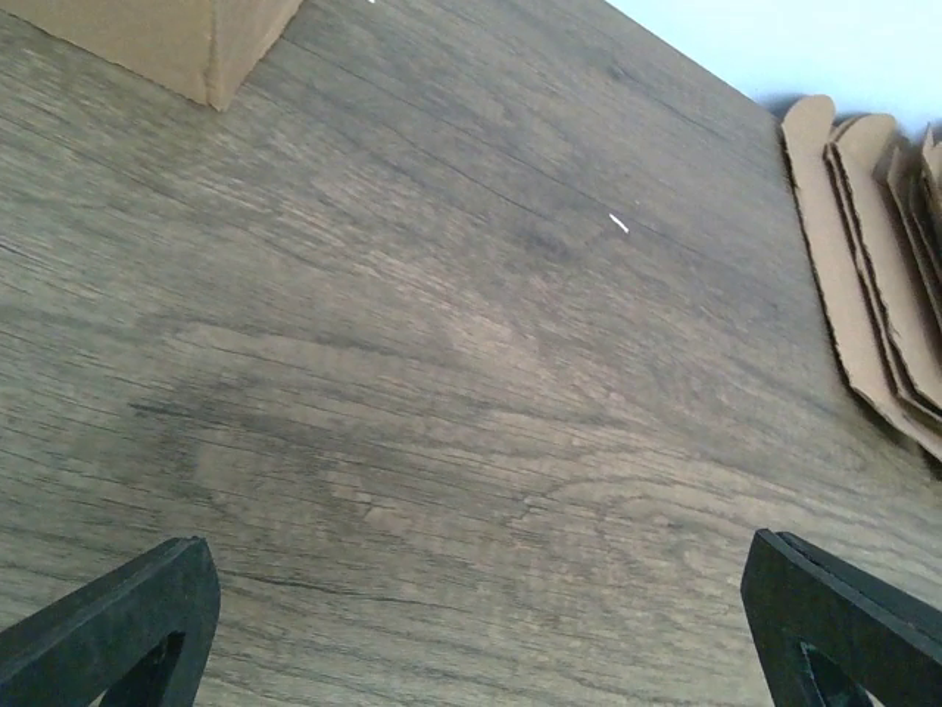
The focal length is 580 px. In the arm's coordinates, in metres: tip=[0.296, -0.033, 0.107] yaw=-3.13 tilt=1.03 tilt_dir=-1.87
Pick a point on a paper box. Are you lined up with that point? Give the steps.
Paper box: pixel (197, 47)
Spot straight below the gripper: (332, 622)
Error right in the image ≈ -0.079 m
Error up in the image ≈ 0.183 m
Image right, in the arm's axes = (cos(yaw), sin(yaw)) = (cos(-3.13), sin(-3.13)) = (-1.000, -0.012)
Image up, in the arm's axes = (-sin(yaw), cos(yaw)) = (0.012, -1.000)
Move = error right * image right + error up * image up = -0.079 * (-1.000, -0.012) + 0.183 * (0.012, -1.000) = (0.081, -0.182) m
Target = tip + move = (0.296, -0.033) + (0.081, -0.182) = (0.377, -0.215) m
Distance to move = sqrt(0.081^2 + (-0.182)^2) = 0.199 m
Lined up (within 0.02 m)? 0.199 >= 0.02, so no
